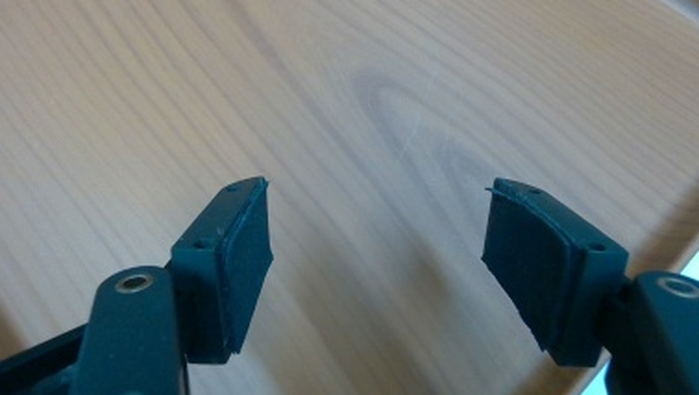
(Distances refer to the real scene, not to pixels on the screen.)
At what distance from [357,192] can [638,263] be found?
92 millimetres

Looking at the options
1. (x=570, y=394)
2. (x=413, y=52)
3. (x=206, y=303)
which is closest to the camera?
(x=206, y=303)

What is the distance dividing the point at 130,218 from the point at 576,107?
0.521 feet

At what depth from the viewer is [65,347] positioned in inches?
2.47

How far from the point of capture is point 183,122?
14.1cm

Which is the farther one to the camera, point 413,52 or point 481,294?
point 413,52

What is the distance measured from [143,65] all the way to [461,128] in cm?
11.9

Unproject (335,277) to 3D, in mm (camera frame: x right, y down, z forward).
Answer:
(-4, 25, 127)

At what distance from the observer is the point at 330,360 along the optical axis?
0.12 meters

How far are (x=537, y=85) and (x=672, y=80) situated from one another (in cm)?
5.0

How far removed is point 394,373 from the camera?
4.70 inches

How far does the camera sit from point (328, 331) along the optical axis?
122 millimetres

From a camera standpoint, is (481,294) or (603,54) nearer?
(481,294)

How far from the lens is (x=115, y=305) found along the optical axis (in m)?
0.06

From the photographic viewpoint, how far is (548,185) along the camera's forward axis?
136 mm

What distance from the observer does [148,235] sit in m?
0.13

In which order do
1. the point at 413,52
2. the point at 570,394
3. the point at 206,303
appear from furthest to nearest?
the point at 413,52 → the point at 570,394 → the point at 206,303

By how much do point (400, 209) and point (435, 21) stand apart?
0.252 ft

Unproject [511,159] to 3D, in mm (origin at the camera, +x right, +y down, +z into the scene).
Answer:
(55, -13, 138)

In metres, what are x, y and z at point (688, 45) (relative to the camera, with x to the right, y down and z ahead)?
(0.129, -0.058, 0.153)

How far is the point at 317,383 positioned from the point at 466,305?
0.167ft

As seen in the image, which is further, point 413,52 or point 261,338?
point 413,52

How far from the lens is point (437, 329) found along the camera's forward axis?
0.12 m
